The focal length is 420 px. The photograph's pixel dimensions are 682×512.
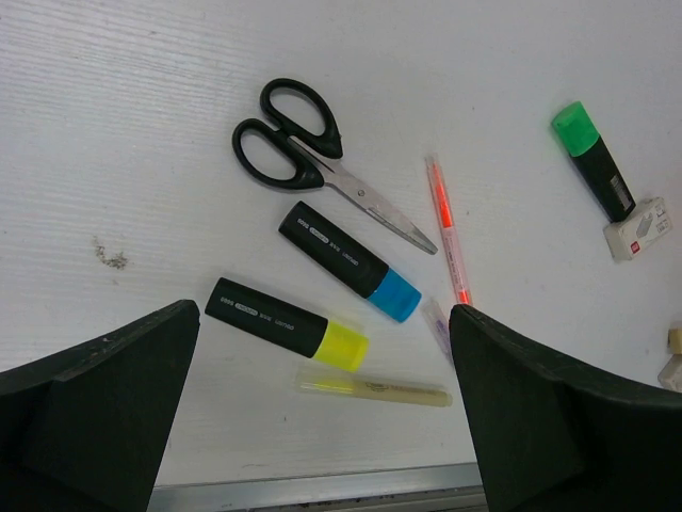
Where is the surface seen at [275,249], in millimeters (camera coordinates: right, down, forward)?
(-39, -8, 263)

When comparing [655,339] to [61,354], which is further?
[655,339]

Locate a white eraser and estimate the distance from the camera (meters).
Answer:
[637,233], 0.337 meters

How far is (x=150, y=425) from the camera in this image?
113 mm

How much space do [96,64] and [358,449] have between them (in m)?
0.290

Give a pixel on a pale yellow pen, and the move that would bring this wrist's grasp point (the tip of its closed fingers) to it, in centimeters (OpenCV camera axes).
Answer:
(373,389), offset (3.1, 7.1, 13.7)

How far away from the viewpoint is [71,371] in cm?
8.3

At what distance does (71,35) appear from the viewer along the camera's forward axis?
0.717 ft

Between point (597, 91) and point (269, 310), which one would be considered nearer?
point (269, 310)

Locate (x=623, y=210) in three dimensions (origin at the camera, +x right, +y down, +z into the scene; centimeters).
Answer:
(23.4, -4.2, 33.6)

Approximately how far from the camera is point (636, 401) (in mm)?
63

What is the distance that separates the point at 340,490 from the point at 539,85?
0.333 m

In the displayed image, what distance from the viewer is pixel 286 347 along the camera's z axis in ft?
0.855

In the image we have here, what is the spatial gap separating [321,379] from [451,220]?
141 mm

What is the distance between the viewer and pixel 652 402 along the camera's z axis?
0.202 feet

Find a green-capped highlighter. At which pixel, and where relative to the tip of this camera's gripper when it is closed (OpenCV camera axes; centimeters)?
[594,160], offset (20.3, -9.5, 16.7)

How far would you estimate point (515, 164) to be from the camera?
312 millimetres

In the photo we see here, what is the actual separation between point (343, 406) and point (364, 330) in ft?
0.182

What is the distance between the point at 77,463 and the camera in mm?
82

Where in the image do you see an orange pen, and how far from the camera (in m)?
(448, 229), 0.293 m

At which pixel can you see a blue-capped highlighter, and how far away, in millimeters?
[350, 262], 264 millimeters

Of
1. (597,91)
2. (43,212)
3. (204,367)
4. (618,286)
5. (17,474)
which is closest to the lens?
(17,474)

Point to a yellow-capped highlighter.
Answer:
(286,318)
